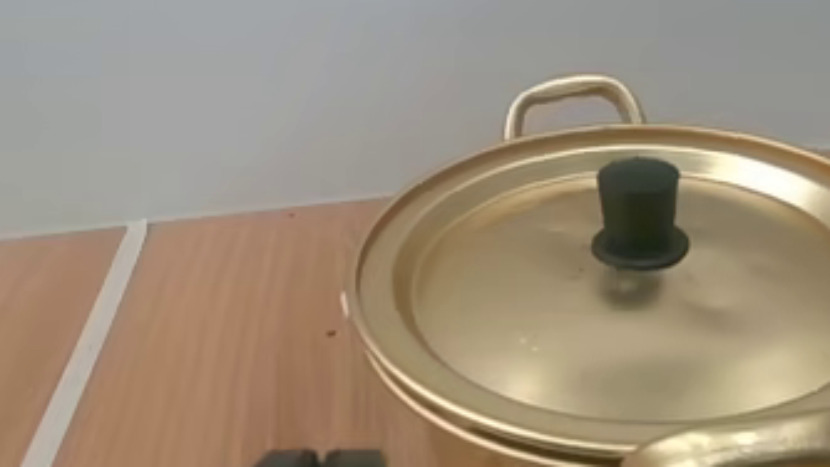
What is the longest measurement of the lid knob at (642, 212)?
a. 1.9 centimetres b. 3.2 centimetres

b

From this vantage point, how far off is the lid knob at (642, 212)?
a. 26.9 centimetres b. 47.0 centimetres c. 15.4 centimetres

a

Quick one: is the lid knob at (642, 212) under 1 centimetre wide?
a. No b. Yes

a

